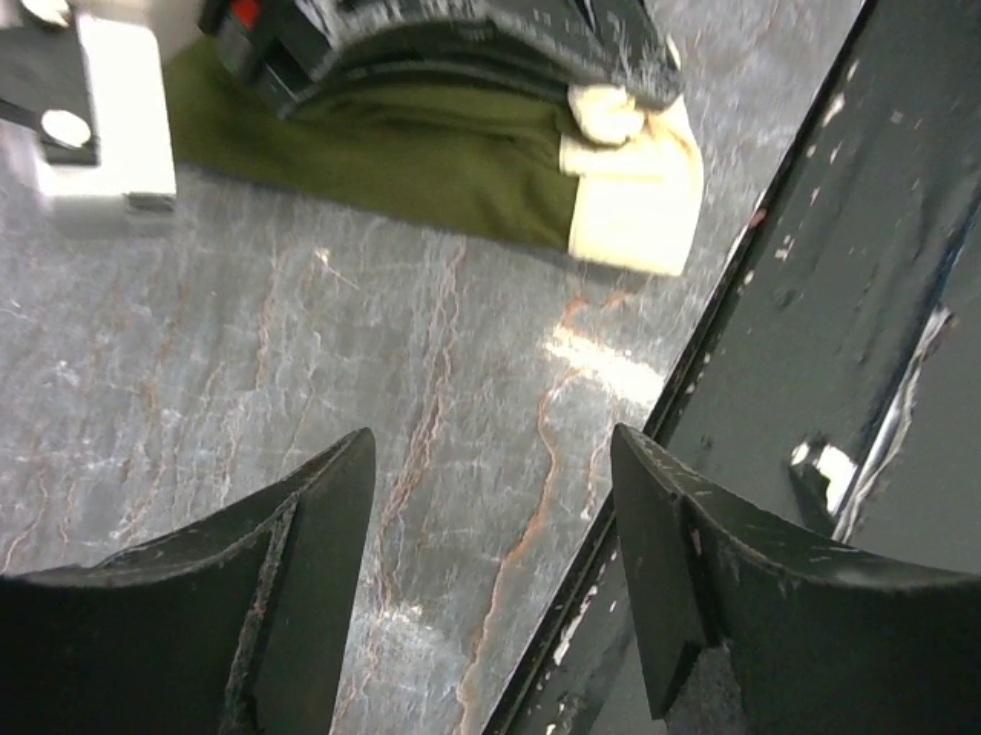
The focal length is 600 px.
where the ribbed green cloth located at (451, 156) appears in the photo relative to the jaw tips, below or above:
Above.
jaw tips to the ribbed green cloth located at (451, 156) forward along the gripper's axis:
0.100 metres.
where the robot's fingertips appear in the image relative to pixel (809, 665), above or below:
Above.
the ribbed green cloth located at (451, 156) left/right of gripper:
Left.
